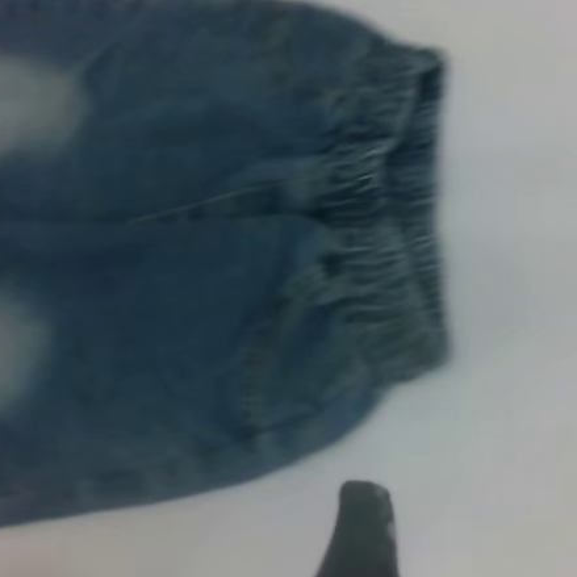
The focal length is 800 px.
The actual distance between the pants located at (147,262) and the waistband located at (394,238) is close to 165 mm.
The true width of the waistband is 76 mm.
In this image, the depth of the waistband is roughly 507 mm.
